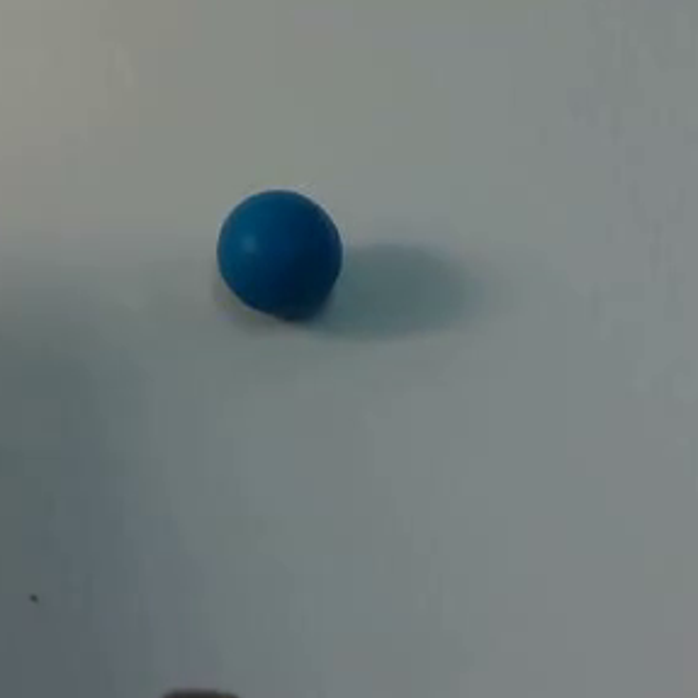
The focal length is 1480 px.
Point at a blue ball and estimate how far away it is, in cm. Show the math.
Location: (280, 249)
Edge pixels: (219, 230), (340, 275)
Size in the image = √((340 − 219)² + (275 − 230)²) = 129 px
Real size ≈ 4.4 cm
Depth = focal length × real size / size in the image = 1480 × 4.4 / 129 = 50.5 cm
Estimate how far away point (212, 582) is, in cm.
46.0
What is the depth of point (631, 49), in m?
0.608
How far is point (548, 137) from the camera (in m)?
0.579
